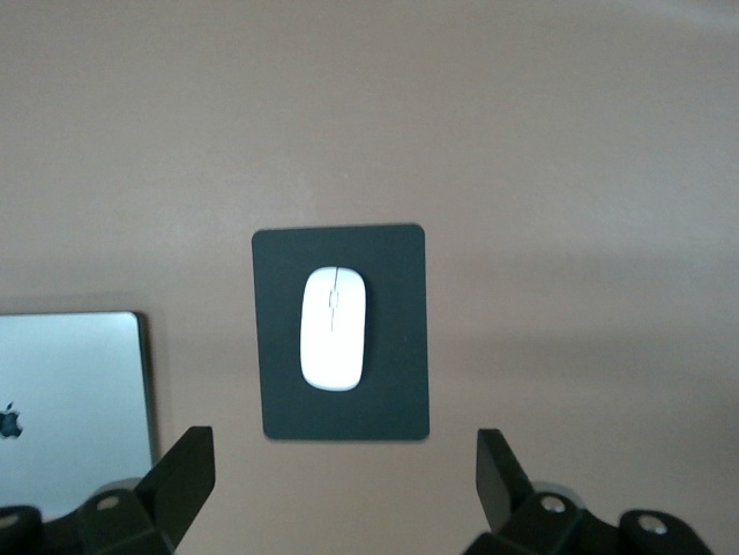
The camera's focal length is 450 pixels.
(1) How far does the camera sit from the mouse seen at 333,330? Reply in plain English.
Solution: Relative to the camera, the mouse seen at 333,330 sits at a depth of 40.1 cm.
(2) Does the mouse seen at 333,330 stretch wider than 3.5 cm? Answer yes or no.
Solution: Yes.
